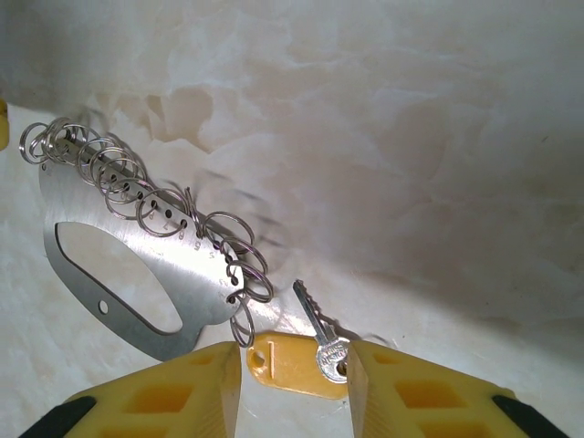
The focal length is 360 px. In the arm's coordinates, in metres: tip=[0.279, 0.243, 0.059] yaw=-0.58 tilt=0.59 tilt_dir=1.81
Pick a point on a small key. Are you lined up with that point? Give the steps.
Small key: pixel (333, 347)
Where the gripper would land: (350, 308)
Error right in the image ≈ -0.006 m
Error up in the image ≈ -0.015 m
Image right, in the arm's axes = (cos(yaw), sin(yaw)) = (cos(-0.58), sin(-0.58)) = (0.836, -0.548)
Image up, in the arm's axes = (-sin(yaw), cos(yaw)) = (0.548, 0.836)
Move = error right * image right + error up * image up = -0.006 * (0.836, -0.548) + (-0.015) * (0.548, 0.836) = (-0.013, -0.009) m
New position = tip + move = (0.279, 0.243) + (-0.013, -0.009) = (0.266, 0.234) m
Length of the move = sqrt((-0.013)^2 + (-0.009)^2) = 0.016 m
Lined up (within 0.02 m)? 0.016 < 0.02, so yes
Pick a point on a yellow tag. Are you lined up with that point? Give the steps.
Yellow tag: pixel (280, 358)
Where the gripper would land: (350, 308)
Error right in the image ≈ -0.030 m
Error up in the image ≈ -0.024 m
Image right, in the arm's axes = (cos(yaw), sin(yaw)) = (cos(-0.58), sin(-0.58)) = (0.836, -0.548)
Image up, in the arm's axes = (-sin(yaw), cos(yaw)) = (0.548, 0.836)
Move = error right * image right + error up * image up = -0.030 * (0.836, -0.548) + (-0.024) * (0.548, 0.836) = (-0.038, -0.004) m
New position = tip + move = (0.279, 0.243) + (-0.038, -0.004) = (0.241, 0.239) m
Length of the move = sqrt((-0.038)^2 + (-0.004)^2) = 0.038 m
Lined up (within 0.02 m)? 0.038 >= 0.02, so no
